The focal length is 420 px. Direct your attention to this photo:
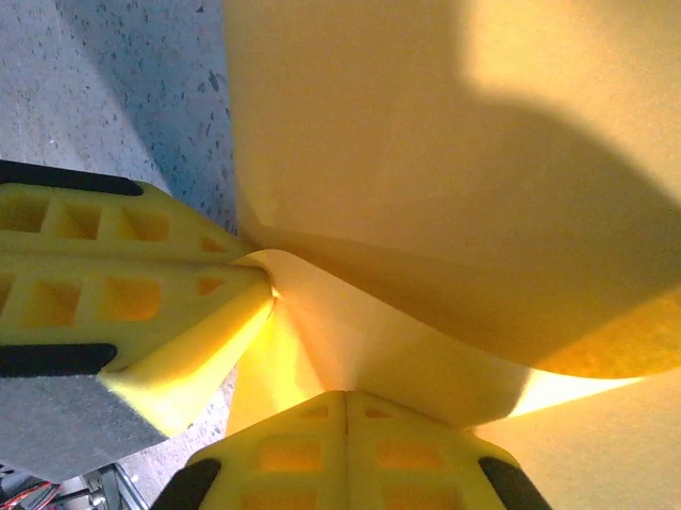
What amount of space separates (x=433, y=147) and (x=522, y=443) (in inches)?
1.94

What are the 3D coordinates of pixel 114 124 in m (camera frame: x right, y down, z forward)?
(-0.081, -0.048, 0.148)

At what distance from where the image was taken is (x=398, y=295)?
7.6cm

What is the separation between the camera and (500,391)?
6.5cm

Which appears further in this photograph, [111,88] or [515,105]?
[111,88]

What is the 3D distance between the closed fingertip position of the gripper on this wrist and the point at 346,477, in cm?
3.5

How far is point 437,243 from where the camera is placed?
0.222ft

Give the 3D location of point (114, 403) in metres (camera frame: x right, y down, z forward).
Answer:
(-0.040, 0.025, 0.072)

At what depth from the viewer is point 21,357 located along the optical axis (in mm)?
64

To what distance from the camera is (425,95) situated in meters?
0.063

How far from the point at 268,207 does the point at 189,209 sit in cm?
2.0

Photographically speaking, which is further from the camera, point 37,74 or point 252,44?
point 37,74

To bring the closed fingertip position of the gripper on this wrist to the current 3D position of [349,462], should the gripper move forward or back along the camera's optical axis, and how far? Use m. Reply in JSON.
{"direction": "back", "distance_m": 0.031}

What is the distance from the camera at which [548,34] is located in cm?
4.9

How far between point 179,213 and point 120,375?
1.63 inches

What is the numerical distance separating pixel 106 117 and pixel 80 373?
0.119m

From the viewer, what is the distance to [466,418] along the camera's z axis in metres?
0.071

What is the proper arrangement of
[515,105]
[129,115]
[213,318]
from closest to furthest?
[515,105] < [213,318] < [129,115]

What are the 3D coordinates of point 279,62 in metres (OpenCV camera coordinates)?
(-0.012, -0.039, 0.082)

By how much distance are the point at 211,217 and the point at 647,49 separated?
0.101m

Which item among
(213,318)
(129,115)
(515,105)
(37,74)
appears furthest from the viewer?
(37,74)

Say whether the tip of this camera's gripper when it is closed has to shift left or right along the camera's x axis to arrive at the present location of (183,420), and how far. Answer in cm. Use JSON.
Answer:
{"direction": "left", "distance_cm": 3.4}

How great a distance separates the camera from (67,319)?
0.254 ft

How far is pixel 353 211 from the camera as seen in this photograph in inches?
3.08

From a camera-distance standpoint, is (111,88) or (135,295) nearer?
(135,295)

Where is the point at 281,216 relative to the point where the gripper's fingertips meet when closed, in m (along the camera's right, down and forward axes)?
(-0.015, -0.044, 0.000)

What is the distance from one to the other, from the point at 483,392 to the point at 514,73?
1.88 inches
